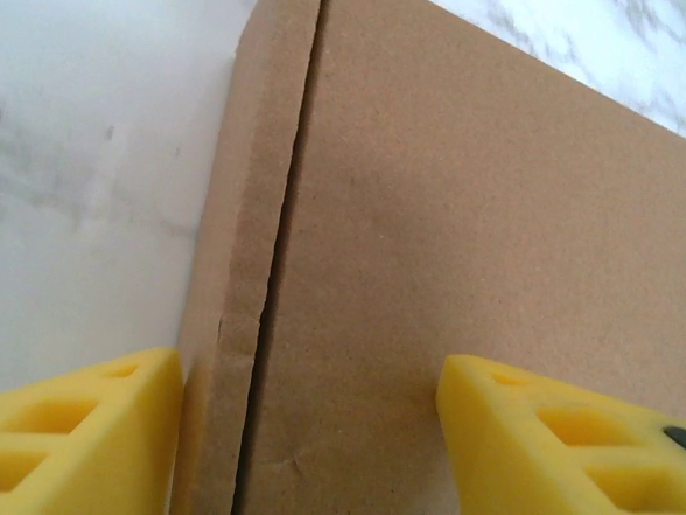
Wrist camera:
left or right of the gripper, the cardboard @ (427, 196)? Right.
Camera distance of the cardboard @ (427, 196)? 10.1cm.
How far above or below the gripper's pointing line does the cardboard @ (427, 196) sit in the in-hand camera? Up: 3.0cm.
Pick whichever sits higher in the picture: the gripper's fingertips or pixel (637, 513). The gripper's fingertips.
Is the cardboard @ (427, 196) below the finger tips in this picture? No.
